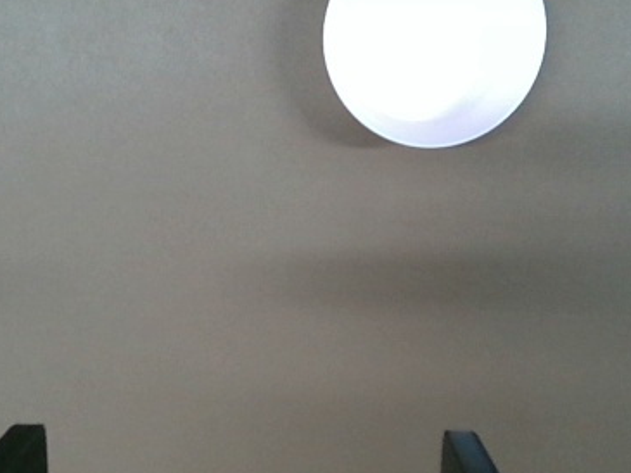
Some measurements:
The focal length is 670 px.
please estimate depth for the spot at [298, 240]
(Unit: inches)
Maybe 16.8 in.
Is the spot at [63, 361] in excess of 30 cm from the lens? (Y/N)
Y
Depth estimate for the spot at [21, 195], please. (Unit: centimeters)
41.5 cm from the camera.
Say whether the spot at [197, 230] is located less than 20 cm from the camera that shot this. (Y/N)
N
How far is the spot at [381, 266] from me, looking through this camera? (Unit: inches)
Estimated at 17.0 in.
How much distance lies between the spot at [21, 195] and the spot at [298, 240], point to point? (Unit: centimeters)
Estimated: 17.7 cm.
